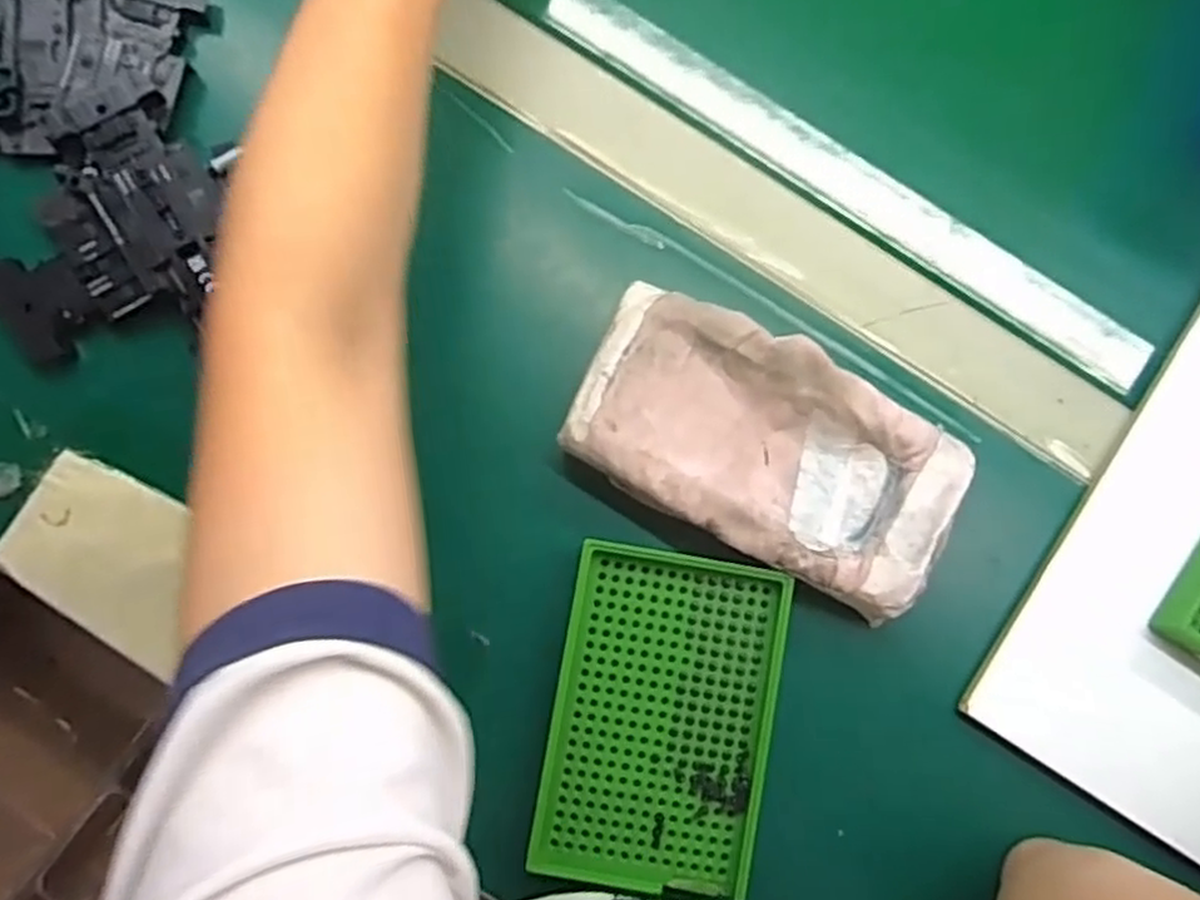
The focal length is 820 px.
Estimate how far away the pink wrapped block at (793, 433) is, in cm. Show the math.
Edge pixels: (596, 354), (946, 543)
Physical size ≈ 17.3 cm
Size in the image = √((946 - 596)² + (543 - 354)²) = 398 px
Distance = focal length × physical size / size in the image = 820 × 17.3 / 398 = 35.6 cm
